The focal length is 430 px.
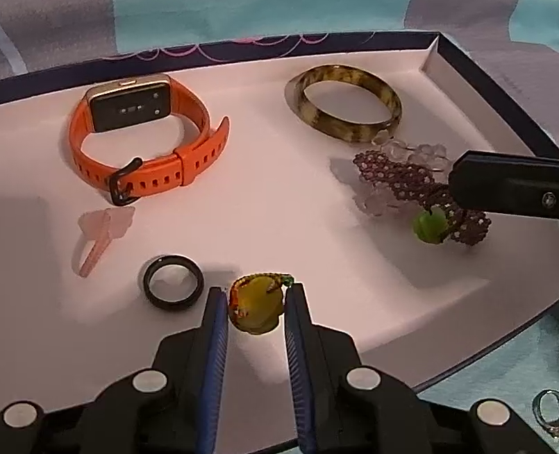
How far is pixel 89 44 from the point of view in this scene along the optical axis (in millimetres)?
249

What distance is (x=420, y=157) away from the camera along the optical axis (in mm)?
194

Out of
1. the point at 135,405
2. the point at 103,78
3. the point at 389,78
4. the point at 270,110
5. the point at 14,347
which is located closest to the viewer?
the point at 135,405

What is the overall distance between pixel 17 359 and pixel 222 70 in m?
0.174

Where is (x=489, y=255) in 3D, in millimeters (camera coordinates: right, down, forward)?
(100, 15, 185)

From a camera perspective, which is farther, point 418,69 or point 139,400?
point 418,69

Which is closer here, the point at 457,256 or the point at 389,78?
the point at 457,256

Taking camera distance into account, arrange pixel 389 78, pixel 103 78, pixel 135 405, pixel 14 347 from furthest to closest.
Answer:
pixel 389 78 > pixel 103 78 > pixel 14 347 > pixel 135 405

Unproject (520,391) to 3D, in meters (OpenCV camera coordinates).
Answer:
(0.100, 0.070, 0.147)

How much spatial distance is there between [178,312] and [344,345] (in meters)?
0.074

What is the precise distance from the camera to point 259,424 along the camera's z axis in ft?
0.425

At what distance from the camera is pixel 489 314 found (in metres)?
0.166

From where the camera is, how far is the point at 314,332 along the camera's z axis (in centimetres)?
9.8

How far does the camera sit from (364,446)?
7.0cm

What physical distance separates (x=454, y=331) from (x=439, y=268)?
3.0cm

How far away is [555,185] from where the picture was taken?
0.120 m

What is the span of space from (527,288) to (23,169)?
0.799 ft

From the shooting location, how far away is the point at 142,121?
0.656 feet

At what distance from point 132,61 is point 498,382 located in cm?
22.4

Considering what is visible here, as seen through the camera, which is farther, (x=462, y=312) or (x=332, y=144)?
(x=332, y=144)

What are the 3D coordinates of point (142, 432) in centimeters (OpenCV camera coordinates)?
(-2.4, 3.8, 6.9)

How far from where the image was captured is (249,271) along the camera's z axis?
6.42 inches

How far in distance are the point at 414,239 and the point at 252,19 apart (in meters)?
0.203
